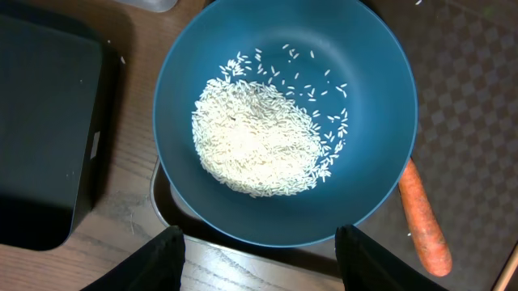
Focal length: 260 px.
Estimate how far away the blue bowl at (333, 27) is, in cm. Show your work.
True size ~ 20.0 cm
Edges: (154, 123), (416, 123)
Apparent size = 416 - 154 = 262 px
Distance = focal length * true size / apparent size = 260 * 20.0 / 262 = 19.8 cm
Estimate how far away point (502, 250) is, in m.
0.284
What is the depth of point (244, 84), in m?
0.234
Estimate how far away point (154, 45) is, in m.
0.231
